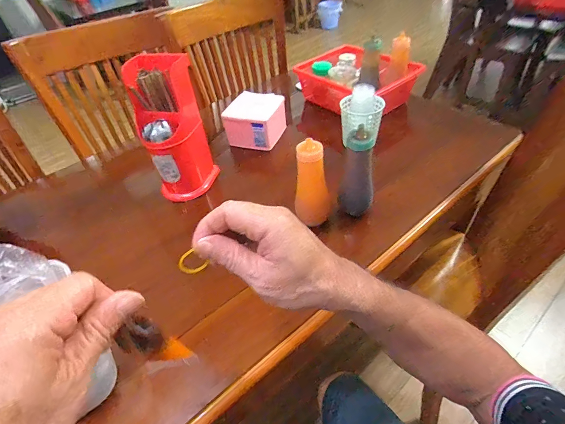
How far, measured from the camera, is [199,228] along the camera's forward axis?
265mm

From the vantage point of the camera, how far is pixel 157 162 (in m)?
0.656

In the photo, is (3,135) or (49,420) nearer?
(49,420)

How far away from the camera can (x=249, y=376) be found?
458 mm

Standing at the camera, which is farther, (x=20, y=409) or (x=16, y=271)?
(x=16, y=271)

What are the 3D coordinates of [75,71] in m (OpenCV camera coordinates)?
(-0.590, -0.401, 0.908)

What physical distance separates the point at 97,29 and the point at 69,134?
31.5 centimetres

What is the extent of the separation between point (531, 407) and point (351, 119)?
0.576m

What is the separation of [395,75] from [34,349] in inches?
36.61

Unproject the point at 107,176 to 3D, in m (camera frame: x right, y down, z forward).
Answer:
(-0.607, -0.122, 1.106)

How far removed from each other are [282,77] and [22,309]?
1.149 meters

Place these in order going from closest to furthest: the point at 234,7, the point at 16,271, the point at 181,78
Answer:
1. the point at 16,271
2. the point at 181,78
3. the point at 234,7

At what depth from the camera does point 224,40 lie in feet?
3.370

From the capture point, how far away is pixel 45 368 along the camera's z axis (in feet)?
0.527

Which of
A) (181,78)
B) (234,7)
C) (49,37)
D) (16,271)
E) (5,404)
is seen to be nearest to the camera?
(5,404)

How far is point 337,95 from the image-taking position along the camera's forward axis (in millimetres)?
841

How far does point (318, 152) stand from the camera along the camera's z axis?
0.518 metres

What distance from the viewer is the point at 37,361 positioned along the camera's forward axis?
0.157m

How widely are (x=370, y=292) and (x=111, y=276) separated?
115.7cm

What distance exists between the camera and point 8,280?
0.426 metres

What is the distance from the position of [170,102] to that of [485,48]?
1.789 metres

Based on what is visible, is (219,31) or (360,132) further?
(219,31)

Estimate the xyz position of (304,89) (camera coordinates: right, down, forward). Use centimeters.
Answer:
(6.5, -36.1, 94.3)
